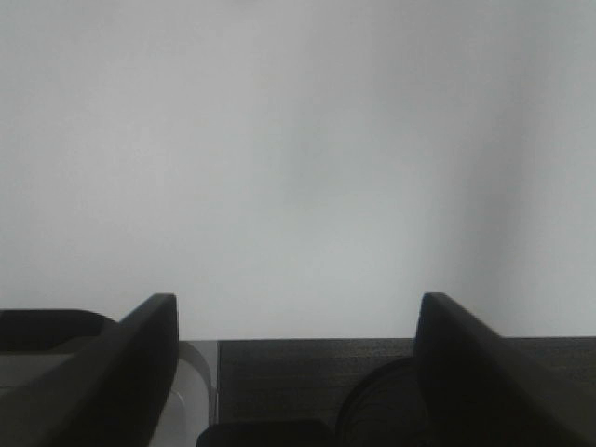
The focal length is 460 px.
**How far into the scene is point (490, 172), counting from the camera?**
313 millimetres from the camera.

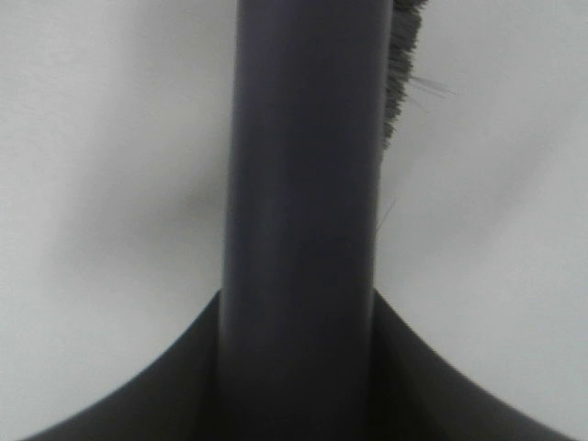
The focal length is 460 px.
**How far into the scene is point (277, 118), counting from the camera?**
82 millimetres from the camera.

